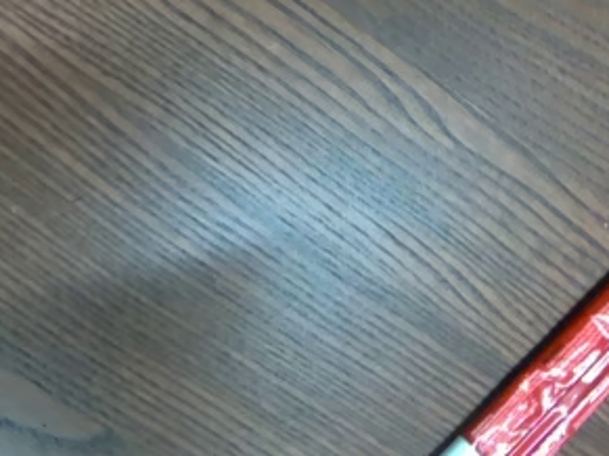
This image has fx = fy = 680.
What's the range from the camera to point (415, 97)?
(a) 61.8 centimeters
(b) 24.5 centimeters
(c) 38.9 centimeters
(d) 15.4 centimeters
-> (b) 24.5 centimeters
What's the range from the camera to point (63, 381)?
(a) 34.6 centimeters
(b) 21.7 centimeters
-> (b) 21.7 centimeters
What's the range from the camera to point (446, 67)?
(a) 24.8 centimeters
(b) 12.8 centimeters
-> (a) 24.8 centimeters
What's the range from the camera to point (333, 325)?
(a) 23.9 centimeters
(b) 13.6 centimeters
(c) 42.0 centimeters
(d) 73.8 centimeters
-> (a) 23.9 centimeters
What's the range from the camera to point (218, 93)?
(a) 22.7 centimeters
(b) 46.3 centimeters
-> (a) 22.7 centimeters
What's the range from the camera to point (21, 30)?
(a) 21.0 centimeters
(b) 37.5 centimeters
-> (a) 21.0 centimeters
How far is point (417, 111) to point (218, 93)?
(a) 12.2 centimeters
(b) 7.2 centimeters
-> (b) 7.2 centimeters
